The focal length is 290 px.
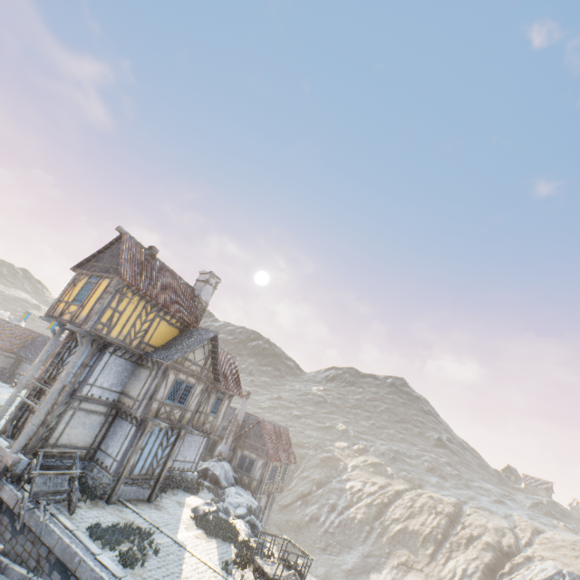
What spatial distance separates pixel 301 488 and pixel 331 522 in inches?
321

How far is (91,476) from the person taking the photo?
599 inches

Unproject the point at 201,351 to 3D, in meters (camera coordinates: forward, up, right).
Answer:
(18.95, -4.00, -5.77)

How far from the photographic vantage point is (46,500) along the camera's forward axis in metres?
11.7

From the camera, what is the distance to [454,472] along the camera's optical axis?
7400cm

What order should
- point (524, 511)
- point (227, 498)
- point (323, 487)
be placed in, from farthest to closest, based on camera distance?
point (524, 511) → point (323, 487) → point (227, 498)

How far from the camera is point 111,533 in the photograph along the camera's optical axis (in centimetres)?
1150

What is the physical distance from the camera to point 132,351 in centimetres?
1673

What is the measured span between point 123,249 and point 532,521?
81240 millimetres

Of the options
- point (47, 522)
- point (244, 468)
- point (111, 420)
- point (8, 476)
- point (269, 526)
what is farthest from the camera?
point (269, 526)

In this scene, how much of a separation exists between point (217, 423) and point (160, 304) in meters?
10.8

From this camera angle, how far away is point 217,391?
866 inches

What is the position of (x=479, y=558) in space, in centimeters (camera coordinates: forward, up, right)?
(3906, -3619, 2557)

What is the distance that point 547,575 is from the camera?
90.7 ft

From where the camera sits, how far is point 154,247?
18719 millimetres

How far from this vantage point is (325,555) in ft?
128

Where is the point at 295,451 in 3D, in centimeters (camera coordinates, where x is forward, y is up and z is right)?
(6372, -3554, 129)

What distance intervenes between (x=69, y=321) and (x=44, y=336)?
32608 mm

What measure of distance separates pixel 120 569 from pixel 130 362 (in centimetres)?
982

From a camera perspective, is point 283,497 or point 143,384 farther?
point 283,497

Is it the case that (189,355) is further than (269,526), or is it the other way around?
(269,526)

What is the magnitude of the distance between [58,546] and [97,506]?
3675 millimetres

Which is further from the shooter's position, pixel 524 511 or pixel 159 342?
pixel 524 511
